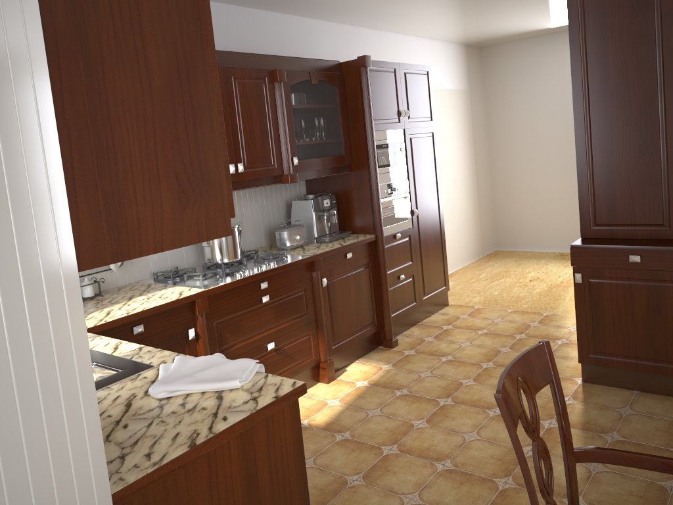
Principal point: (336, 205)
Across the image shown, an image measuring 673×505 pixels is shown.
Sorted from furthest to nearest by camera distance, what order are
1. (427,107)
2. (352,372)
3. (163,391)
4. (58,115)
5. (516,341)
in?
1. (427,107)
2. (516,341)
3. (352,372)
4. (163,391)
5. (58,115)

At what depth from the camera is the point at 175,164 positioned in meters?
1.30

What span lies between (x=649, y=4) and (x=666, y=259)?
4.16ft

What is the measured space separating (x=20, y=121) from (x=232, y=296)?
2.22 meters

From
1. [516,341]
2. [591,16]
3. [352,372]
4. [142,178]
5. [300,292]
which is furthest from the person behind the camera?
[516,341]

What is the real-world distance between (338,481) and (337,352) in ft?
4.03

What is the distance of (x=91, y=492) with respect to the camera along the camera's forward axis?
102 centimetres

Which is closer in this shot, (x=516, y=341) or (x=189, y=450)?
(x=189, y=450)

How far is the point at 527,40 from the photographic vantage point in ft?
21.6

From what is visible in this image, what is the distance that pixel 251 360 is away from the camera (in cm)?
175

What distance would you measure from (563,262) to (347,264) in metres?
3.32

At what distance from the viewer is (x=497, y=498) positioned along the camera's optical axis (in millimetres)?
2307

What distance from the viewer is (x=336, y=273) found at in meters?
3.74

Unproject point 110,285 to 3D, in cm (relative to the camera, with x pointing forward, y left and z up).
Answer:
(313, 122, -43)

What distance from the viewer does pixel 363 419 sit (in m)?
3.08

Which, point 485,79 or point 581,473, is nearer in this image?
point 581,473

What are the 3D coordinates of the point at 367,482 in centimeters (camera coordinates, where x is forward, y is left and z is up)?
(250, -13, -119)

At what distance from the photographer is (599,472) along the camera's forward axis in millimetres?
2408

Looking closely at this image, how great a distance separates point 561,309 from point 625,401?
165cm

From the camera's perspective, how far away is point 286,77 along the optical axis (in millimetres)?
3574

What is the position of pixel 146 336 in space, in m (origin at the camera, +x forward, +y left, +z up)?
(2.64, 0.86, -0.59)

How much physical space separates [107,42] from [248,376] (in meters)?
0.97

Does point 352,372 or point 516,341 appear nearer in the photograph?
point 352,372
